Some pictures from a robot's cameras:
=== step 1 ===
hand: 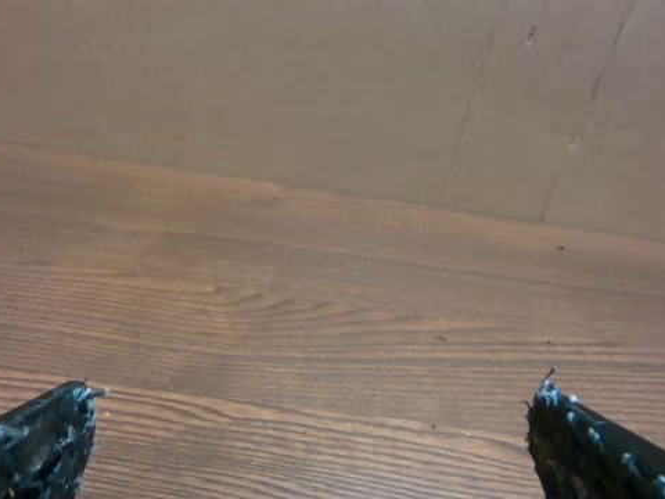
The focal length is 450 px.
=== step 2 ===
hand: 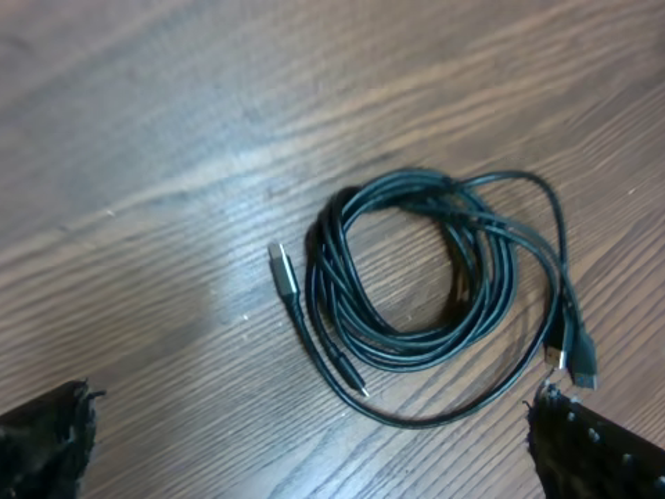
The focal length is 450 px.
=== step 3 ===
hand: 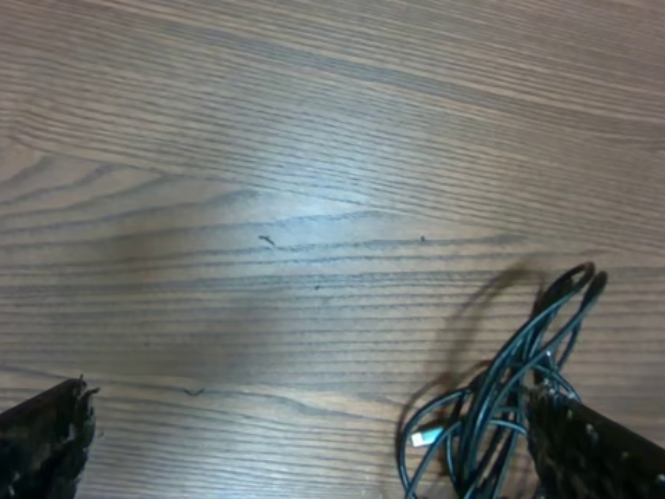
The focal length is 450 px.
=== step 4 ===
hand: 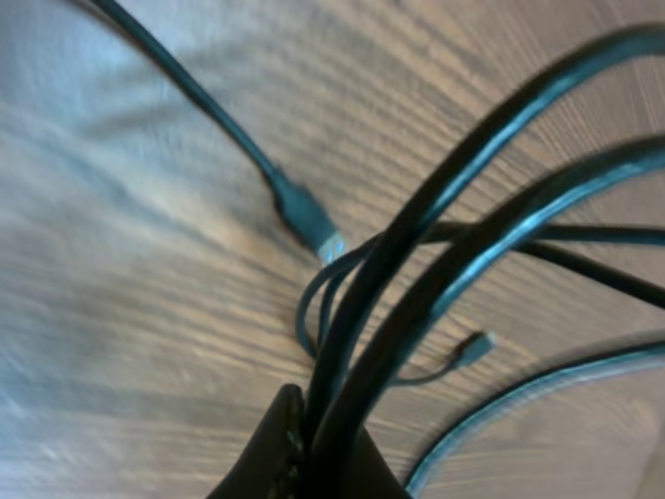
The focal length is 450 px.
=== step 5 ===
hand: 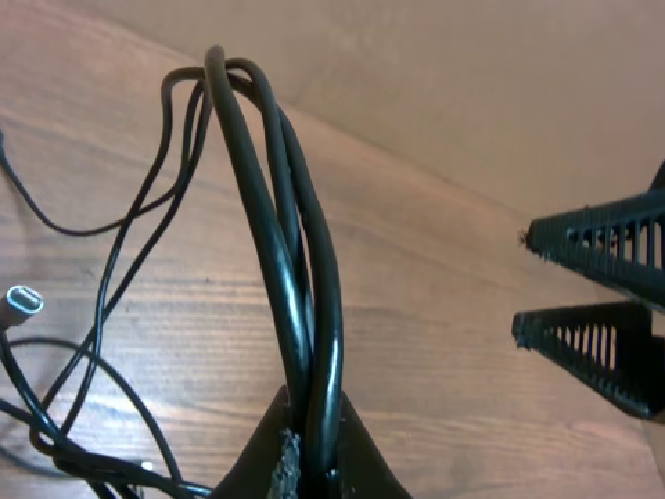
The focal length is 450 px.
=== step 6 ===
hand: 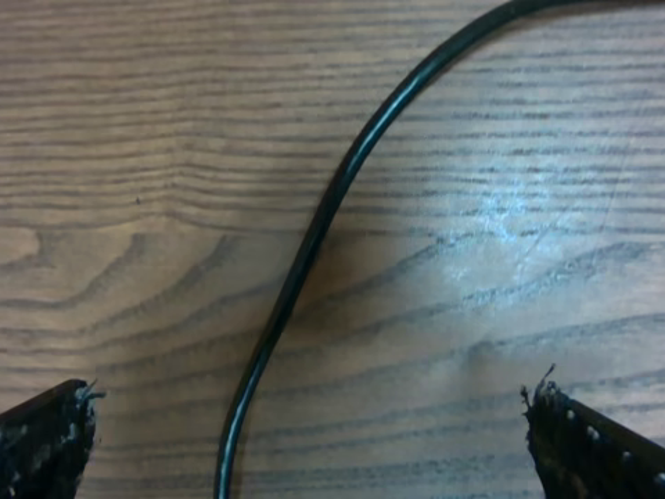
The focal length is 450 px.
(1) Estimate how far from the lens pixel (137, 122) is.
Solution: 14.6 cm
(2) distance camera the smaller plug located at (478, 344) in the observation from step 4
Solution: 29.3 cm
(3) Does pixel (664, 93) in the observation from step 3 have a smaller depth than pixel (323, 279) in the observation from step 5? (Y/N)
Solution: N
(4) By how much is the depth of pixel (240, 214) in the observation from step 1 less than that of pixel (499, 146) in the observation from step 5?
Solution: 16.7 cm
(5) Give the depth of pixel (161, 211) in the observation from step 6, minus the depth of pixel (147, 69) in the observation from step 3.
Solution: -11.6 cm
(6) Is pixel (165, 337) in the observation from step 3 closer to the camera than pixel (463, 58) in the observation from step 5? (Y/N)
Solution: Y
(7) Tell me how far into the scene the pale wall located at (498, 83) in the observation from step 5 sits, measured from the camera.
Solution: 58.3 cm
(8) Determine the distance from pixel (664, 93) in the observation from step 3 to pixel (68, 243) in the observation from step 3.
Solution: 43.0 cm
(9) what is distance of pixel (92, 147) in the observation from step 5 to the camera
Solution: 38.9 cm
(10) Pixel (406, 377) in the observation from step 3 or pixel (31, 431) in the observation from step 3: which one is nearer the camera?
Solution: pixel (31, 431) in the observation from step 3
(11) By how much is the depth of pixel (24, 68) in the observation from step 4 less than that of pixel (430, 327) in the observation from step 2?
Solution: 16.3 cm
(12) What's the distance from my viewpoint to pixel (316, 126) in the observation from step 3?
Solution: 28.4 cm
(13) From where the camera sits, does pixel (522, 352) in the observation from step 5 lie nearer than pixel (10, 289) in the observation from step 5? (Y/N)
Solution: N
